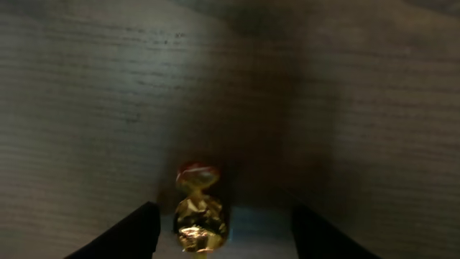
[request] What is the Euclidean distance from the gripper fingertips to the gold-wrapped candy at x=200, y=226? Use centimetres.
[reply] Approximately 1.8 cm.
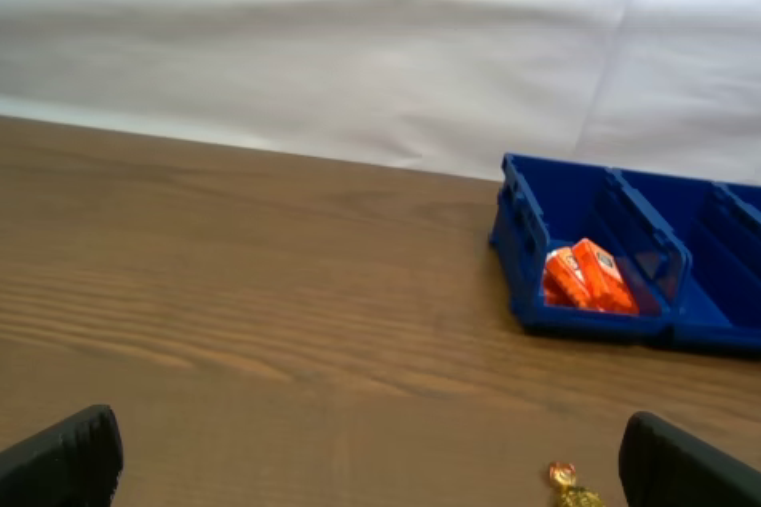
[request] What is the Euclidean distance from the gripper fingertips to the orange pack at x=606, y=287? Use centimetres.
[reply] Approximately 33.1 cm.
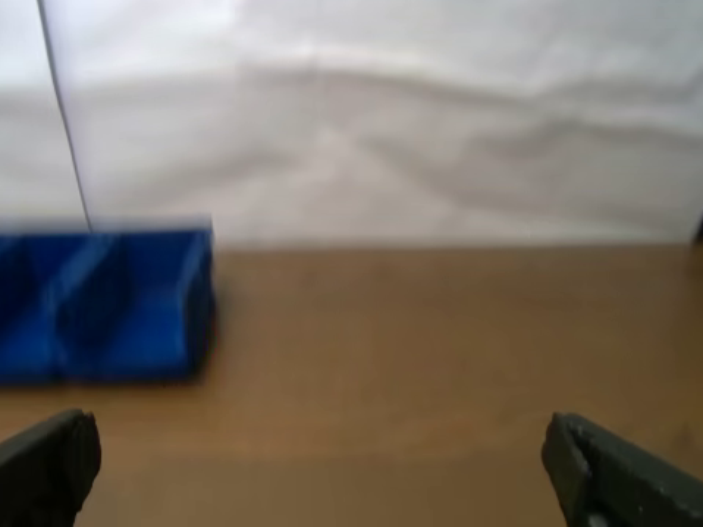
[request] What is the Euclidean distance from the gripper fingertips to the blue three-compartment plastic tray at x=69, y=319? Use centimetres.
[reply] Approximately 33.4 cm.
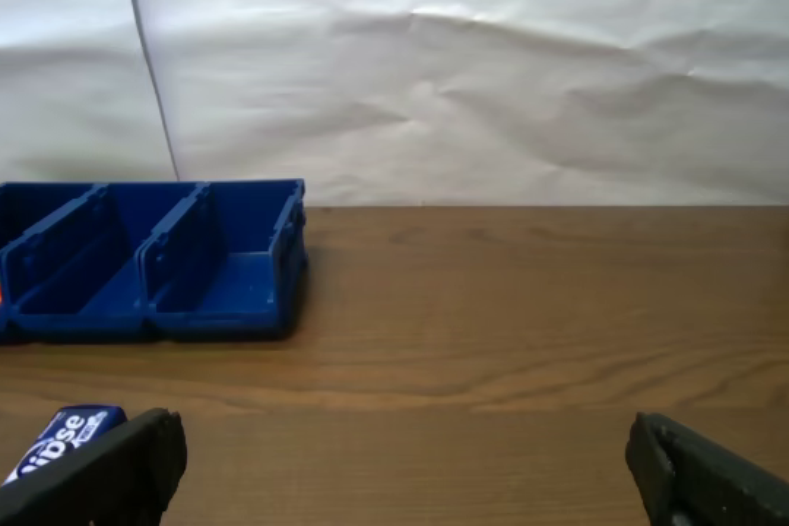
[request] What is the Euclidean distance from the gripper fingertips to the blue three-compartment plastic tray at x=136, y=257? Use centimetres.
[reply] Approximately 32.2 cm.
